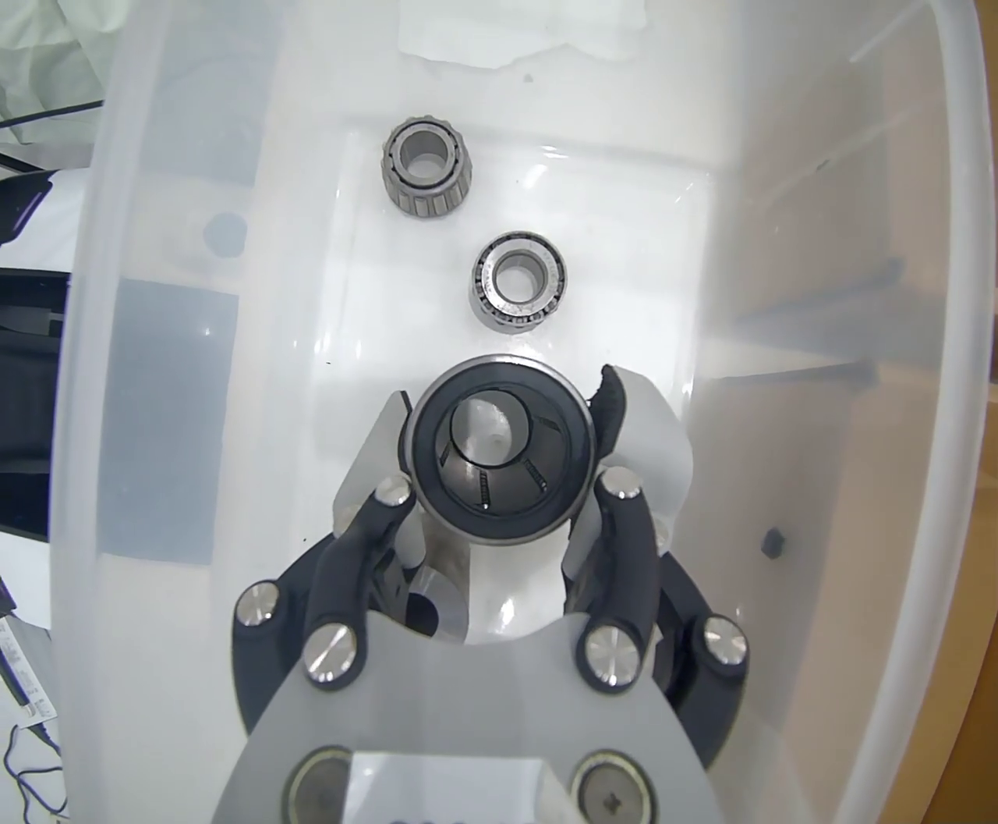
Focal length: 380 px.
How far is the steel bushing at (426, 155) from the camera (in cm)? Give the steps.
Actual size ≈ 3.9 cm
Opposite edges: (426, 115), (426, 217)
Size in the image = 217 - 115 = 102 px
Depth = focal length · actual size / size in the image = 380 · 3.9 / 102 = 14.5 cm
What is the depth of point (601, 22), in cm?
16.2
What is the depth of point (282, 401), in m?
0.165
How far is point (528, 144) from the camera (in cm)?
16.2
